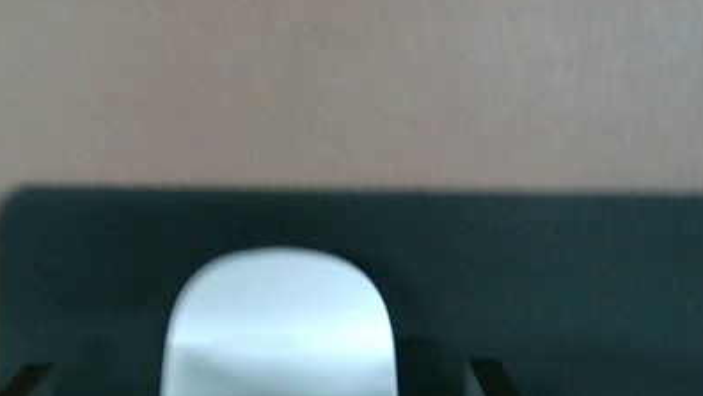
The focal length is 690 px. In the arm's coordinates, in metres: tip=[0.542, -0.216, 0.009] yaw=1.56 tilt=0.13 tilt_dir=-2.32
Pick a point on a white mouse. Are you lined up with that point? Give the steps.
White mouse: pixel (279, 393)
Going straight down, the gripper lands at: (266, 372)
Error right in the image ≈ 0.003 m
Error up in the image ≈ -0.005 m
Image right, in the arm's axes = (cos(yaw), sin(yaw)) = (cos(1.56), sin(1.56)) = (0.011, 1.000)
Image up, in the arm's axes = (-sin(yaw), cos(yaw)) = (-1.000, 0.011)
Move = error right · image right + error up · image up = 0.003 · (0.011, 1.000) + (-0.005) · (-1.000, 0.011) = (0.005, 0.003) m
Goal = tip + move = (0.542, -0.216) + (0.005, 0.003) = (0.547, -0.213) m
Length of the move = √(0.005² + 0.003²) = 0.006 m
Lined up (within 0.02 m)? 0.006 < 0.02, so yes
